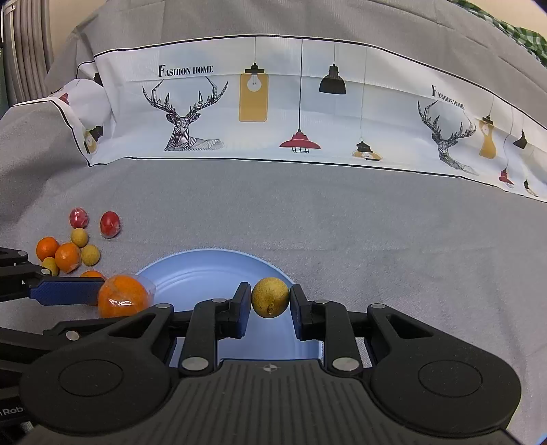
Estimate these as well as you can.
> Depth estimate for the orange seen at x=123, y=296, please. A rough figure will do. Tell me briefly.
5 inches.
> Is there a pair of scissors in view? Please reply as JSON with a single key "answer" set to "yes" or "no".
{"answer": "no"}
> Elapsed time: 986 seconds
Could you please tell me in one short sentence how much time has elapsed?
The elapsed time is 986 seconds.
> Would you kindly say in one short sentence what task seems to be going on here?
The gripper seems to be moving small round fruits onto a blue plate.
> Next: the spot at pixel x=360, y=212 or the small yellow-brown fruit seen at x=270, y=297, which is closer to the camera? Tell me briefly.
Should be the small yellow-brown fruit seen at x=270, y=297.
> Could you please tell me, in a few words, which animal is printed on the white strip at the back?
A deer with antlers
